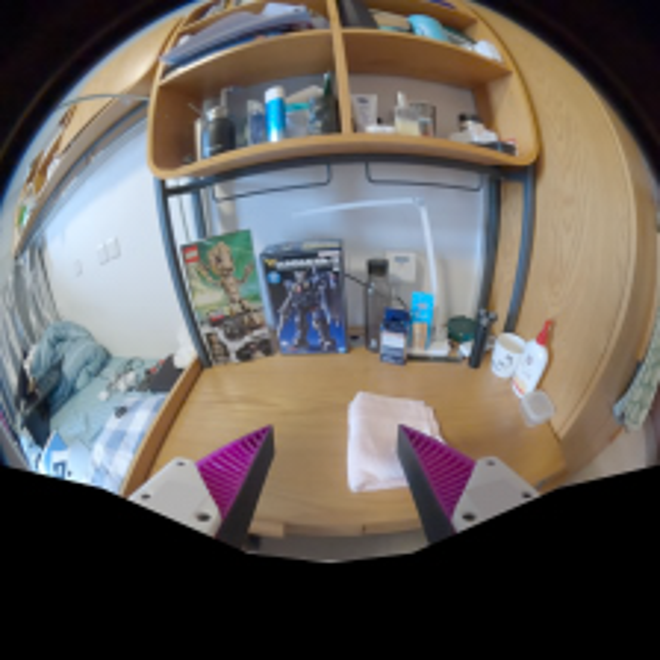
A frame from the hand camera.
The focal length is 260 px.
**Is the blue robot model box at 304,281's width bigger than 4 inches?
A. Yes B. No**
A. Yes

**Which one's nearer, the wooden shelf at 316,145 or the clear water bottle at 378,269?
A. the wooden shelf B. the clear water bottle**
A. the wooden shelf

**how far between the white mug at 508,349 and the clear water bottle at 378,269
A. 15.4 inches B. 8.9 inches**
A. 15.4 inches

